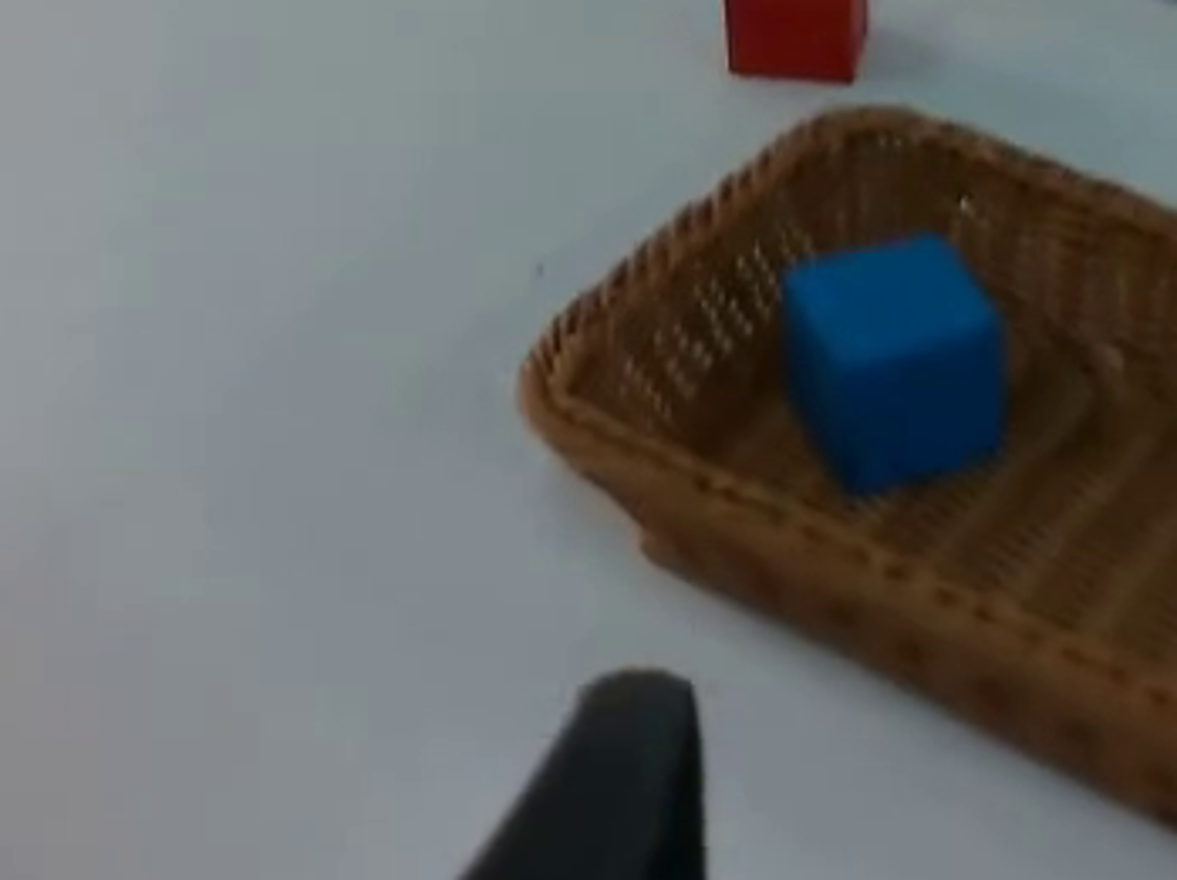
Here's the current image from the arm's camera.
Query: Quick one: is the blue cube located at (892, 335) under 0.03 meters wide?
Result: nope
Query: What's the depth to the blue cube located at (892, 335) in meters?
Result: 0.570 meters
